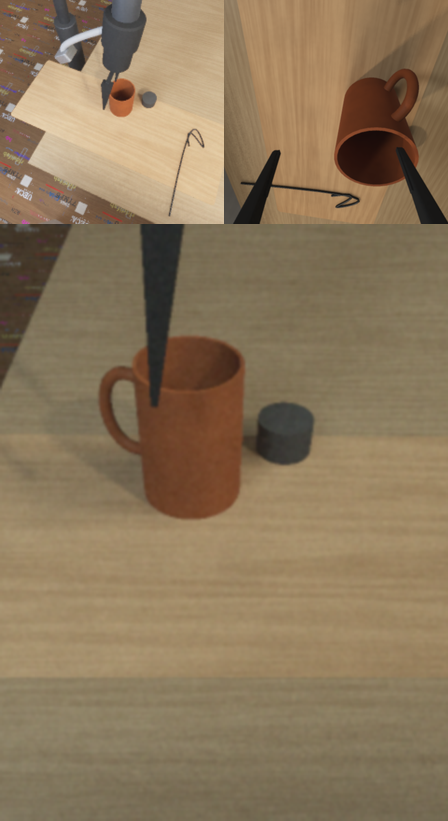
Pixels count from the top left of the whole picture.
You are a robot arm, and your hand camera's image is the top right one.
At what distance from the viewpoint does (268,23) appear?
21.6 cm

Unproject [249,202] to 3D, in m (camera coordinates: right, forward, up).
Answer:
(-0.051, 0.105, -0.053)

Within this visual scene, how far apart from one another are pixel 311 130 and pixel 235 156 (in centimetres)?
18.2

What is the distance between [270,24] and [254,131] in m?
0.18

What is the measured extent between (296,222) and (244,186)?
0.17 metres

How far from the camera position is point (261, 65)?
0.25 metres

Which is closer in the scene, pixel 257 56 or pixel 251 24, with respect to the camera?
pixel 251 24

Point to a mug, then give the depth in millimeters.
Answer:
(376, 147), 226 millimeters

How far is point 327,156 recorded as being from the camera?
0.33 m

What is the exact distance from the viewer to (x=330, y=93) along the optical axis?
0.840 feet

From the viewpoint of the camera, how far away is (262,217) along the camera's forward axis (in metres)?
0.48

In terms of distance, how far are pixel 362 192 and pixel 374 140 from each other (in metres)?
0.19

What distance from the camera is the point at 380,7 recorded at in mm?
193

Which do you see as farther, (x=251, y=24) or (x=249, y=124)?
(x=249, y=124)

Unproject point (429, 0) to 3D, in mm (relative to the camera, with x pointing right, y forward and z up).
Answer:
(99, 183, 117)

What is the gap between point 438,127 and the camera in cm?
26.4

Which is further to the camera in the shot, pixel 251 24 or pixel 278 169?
pixel 278 169

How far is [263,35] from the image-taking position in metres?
0.22
